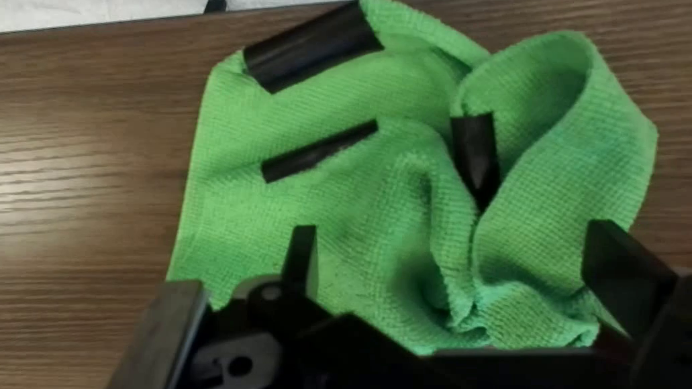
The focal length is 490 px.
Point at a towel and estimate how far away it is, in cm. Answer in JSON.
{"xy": [343, 105], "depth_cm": 21.3}
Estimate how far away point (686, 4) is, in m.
0.194
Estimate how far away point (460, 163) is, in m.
0.201
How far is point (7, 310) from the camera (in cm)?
26.4
